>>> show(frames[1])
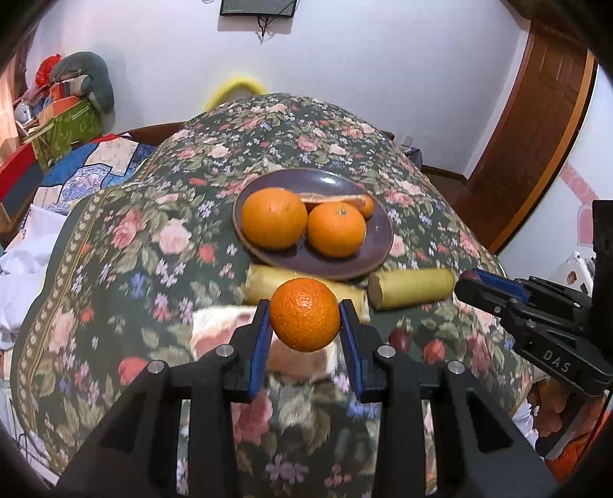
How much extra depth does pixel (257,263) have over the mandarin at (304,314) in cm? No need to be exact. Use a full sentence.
The distance from the camera to pixel (257,263) minus the distance to the mandarin at (304,314) comes out to 13 centimetres.
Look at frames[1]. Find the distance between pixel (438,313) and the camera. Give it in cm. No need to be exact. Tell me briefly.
Pixel (438,313) lies at roughly 23 centimetres from the camera.
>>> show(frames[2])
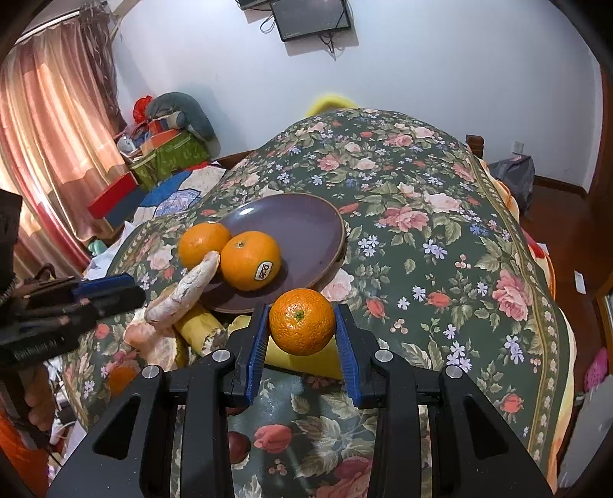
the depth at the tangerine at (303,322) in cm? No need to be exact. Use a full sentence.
The tangerine at (303,322) lies at roughly 10 centimetres from the camera.
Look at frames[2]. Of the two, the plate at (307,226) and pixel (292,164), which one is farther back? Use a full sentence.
Of the two, the plate at (307,226) and pixel (292,164), the farther is pixel (292,164).
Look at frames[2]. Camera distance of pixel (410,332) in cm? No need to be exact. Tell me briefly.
The camera is separated from pixel (410,332) by 17 centimetres.
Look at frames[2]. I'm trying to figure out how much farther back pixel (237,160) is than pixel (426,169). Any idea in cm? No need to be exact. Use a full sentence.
The depth of pixel (237,160) exceeds that of pixel (426,169) by 62 centimetres.
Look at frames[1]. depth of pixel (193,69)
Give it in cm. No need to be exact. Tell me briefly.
Measured from the camera, pixel (193,69) is 96 centimetres away.
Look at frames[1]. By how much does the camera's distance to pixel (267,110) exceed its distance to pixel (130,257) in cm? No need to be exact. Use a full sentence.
From the viewpoint, pixel (267,110) is farther than pixel (130,257) by approximately 33 centimetres.
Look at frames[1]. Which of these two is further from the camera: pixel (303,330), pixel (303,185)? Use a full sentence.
Of pixel (303,330) and pixel (303,185), the more distant from the viewpoint is pixel (303,185).
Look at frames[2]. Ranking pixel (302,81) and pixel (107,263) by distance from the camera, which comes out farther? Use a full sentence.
Of the two, pixel (302,81) and pixel (107,263), the farther is pixel (302,81).
